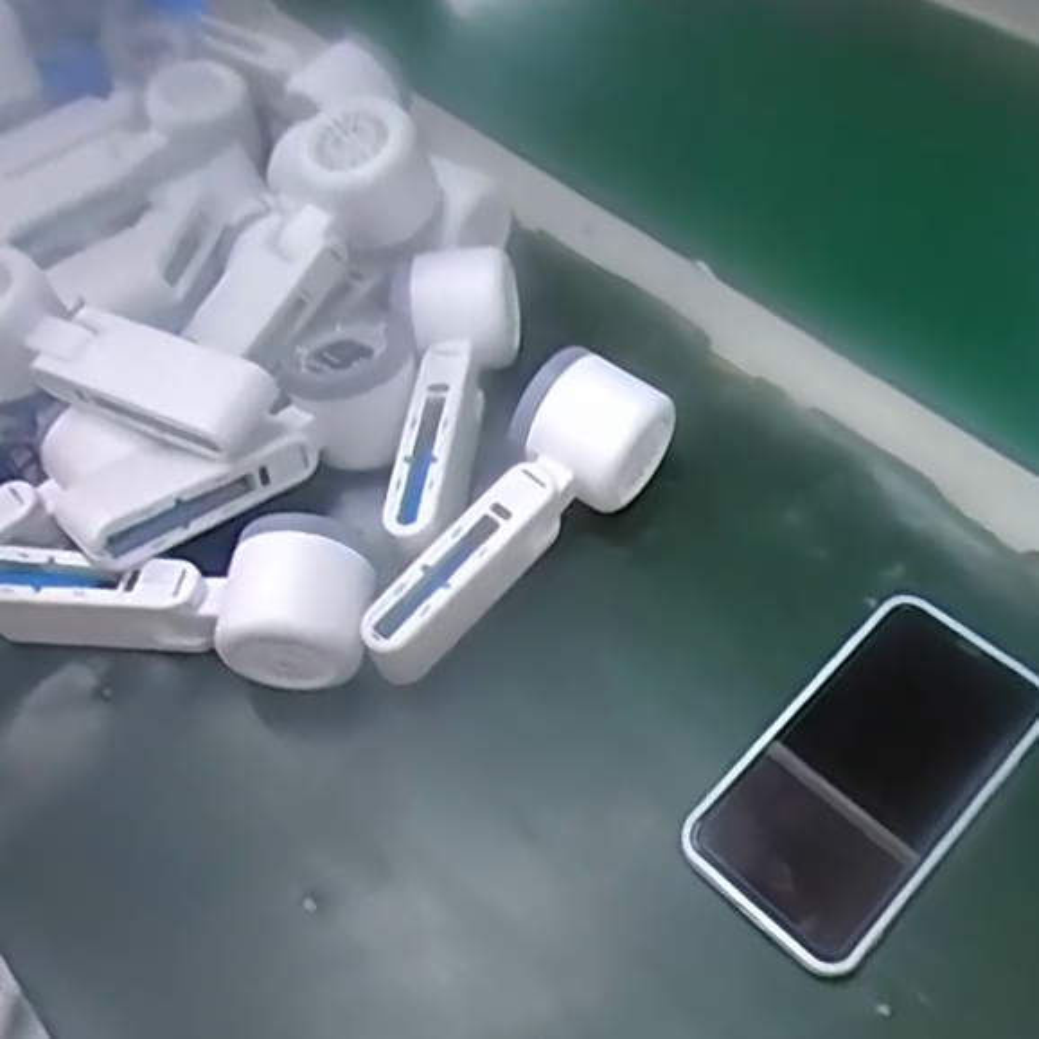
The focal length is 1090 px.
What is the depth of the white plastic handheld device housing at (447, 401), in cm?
48.9
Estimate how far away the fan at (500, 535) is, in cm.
45.5
